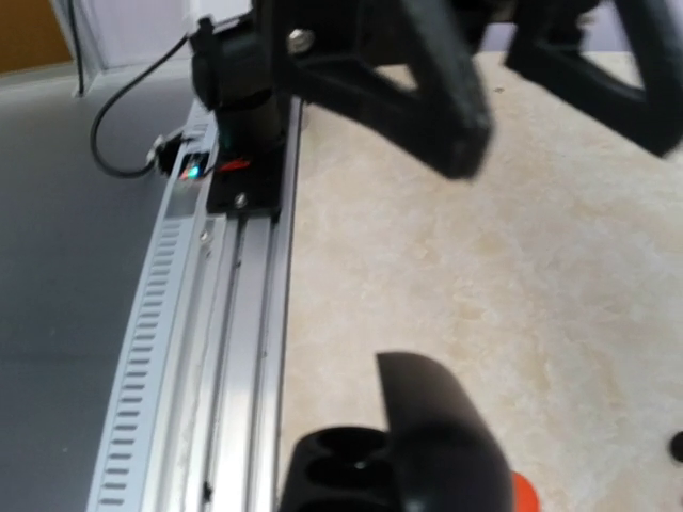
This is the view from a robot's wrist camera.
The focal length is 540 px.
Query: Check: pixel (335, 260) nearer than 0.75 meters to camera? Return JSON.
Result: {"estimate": true}
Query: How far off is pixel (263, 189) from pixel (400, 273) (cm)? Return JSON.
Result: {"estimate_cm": 15.6}
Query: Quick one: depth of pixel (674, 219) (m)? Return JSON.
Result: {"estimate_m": 0.450}
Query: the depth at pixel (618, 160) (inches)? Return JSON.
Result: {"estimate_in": 19.9}
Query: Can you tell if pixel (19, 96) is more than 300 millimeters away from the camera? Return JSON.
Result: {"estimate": true}
